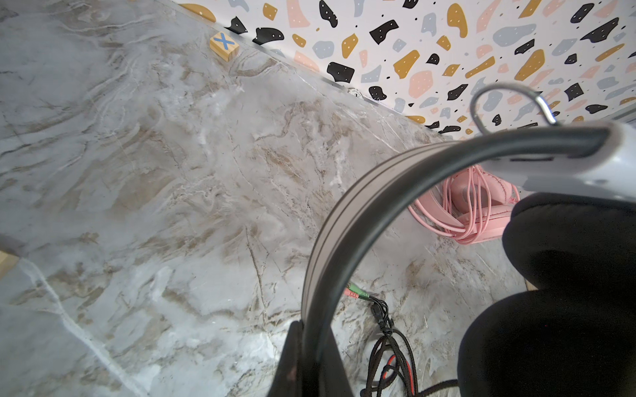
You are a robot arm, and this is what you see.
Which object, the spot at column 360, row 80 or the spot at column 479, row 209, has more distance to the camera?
The spot at column 360, row 80.
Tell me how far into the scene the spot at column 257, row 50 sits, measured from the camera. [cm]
37cm.
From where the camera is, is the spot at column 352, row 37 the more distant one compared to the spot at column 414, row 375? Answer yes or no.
Yes.
